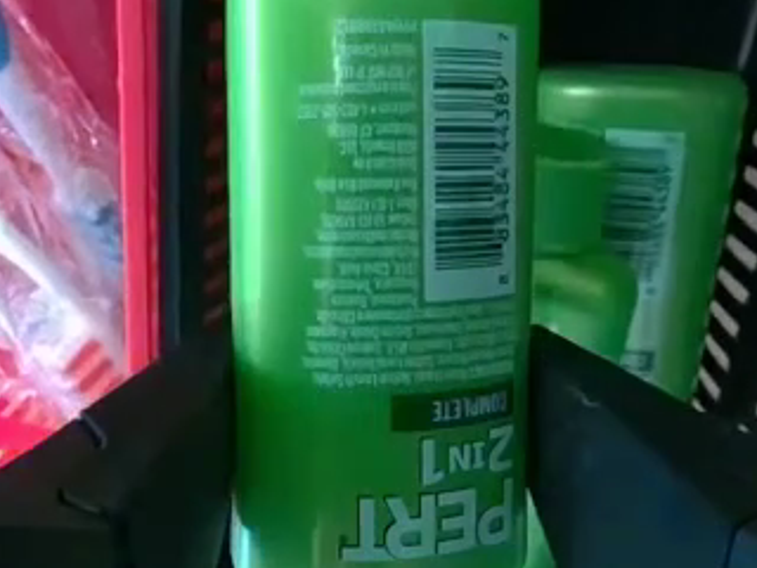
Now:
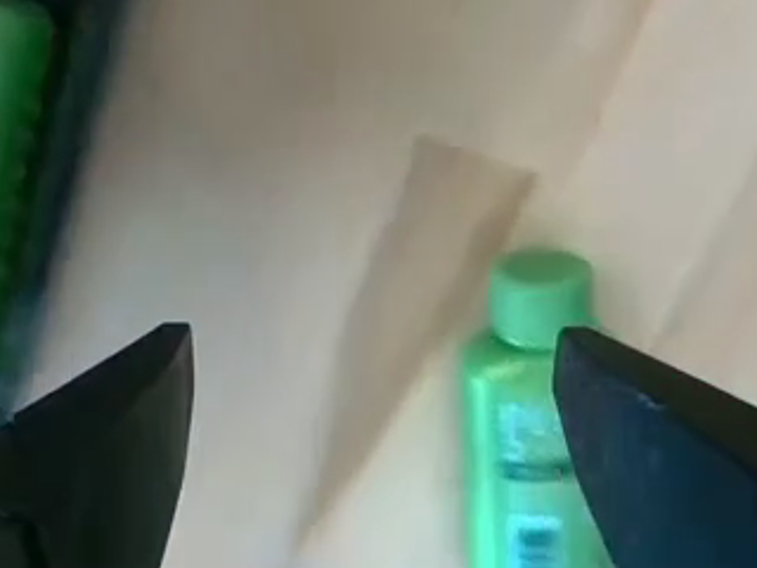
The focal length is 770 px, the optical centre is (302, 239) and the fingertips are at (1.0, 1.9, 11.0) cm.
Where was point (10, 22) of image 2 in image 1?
[716, 101]
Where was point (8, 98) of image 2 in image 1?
[717, 176]
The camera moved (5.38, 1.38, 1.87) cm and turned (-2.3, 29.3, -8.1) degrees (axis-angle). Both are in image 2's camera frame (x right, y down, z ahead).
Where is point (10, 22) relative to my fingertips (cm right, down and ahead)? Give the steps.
Match in image 1: (716, 101)
Lens distortion: small
Without the rotation = (716, 101) rotated by (2.3, -29.3, 8.1) degrees = (305, 114)
Disparity in x = 305 - 10 = 295 px
Pixels from centre = 305 - 302 = 3 px
Depth = (focal length · move right - pixels from centre · move ahead) / disparity = (770 · 5.38 - 3 · 1.87) / 295 = (4142.6 - 5.61) / 295 = 4136.99 / 295 = 14.0 cm
Right of the camera = (x - centre x) · depth / focal length = (10 - 302) · 14.0 / 770 = -5.3 cm
Down from the camera = (y - centre y) · depth / focal length = (22 - 239) · 14.0 / 770 = -3.9 cm
Offset = (right, down, depth) - fingertips = (-5.3, -3.9, 14.0) - (1.0, 1.9, 11.0) = (-6.3, -5.8, 3.0) cm
Between the fingers? no
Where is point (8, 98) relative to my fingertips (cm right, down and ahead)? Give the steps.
Match in image 1: (717, 176)
Lens distortion: small
Without the rotation = (717, 176) rotated by (2.3, -29.3, 8.1) degrees = (297, 180)
Disparity in x = 297 - 8 = 289 px
Pixels from centre = 297 - 302 = -5 px
Depth = (focal length · move right - pixels from centre · move ahead) / disparity = (770 · 5.38 - (-5) · 1.87) / 289 = (4142.6 - (-9.35)) / 289 = 4151.95 / 289 = 14.4 cm
Right of the camera = (x - centre x) · depth / focal length = (8 - 302) · 14.4 / 770 = -5.5 cm
Down from the camera = (y - centre y) · depth / focal length = (98 - 239) · 14.4 / 770 = -2.6 cm
Offset = (right, down, depth) - fingertips = (-5.5, -2.6, 14.4) - (1.0, 1.9, 11.0) = (-6.5, -4.5, 3.4) cm
Between the fingers? no
